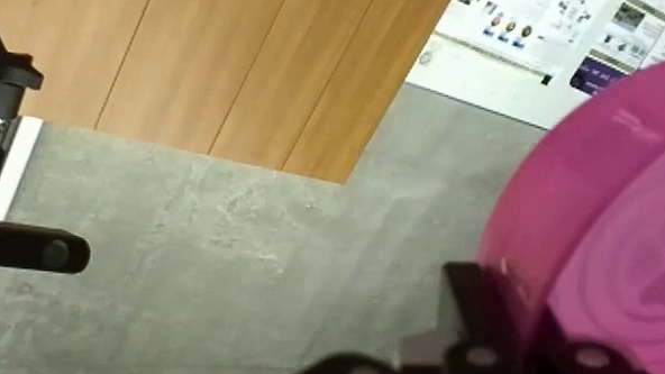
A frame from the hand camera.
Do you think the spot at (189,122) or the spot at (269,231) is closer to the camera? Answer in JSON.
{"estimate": "spot at (189,122)"}

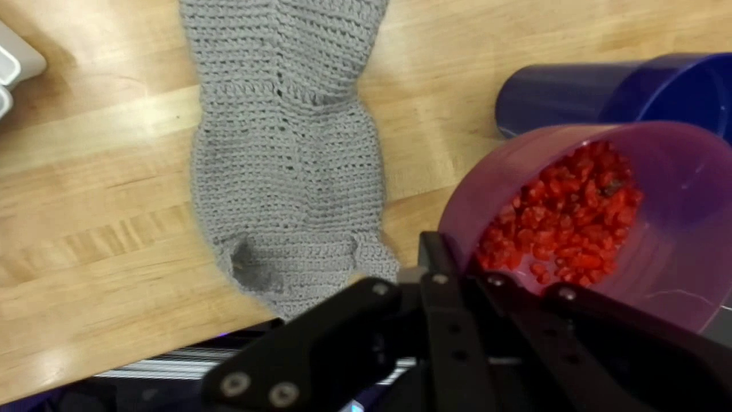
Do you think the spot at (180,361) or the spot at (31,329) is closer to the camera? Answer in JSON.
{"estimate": "spot at (31,329)"}

